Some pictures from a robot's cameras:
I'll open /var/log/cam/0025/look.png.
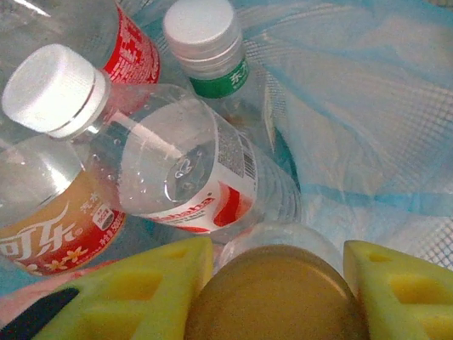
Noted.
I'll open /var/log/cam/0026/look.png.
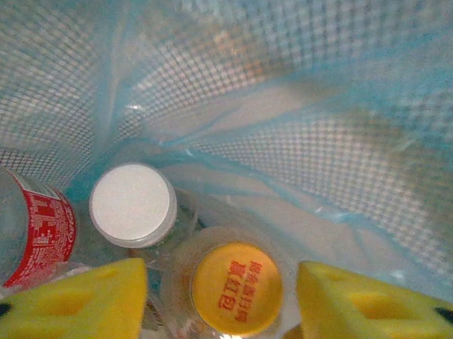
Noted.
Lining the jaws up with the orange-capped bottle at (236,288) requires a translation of 0.5 centimetres right and 0.4 centimetres down.
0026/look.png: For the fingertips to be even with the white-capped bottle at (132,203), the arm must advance 4.6 centimetres.
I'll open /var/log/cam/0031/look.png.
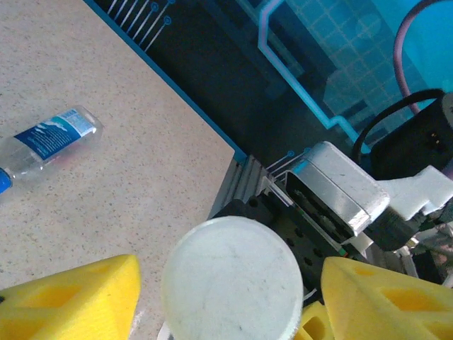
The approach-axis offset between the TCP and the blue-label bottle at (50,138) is 23.2 centimetres.
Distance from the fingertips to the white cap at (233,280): 1.4 centimetres.
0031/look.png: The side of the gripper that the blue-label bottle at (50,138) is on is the left.
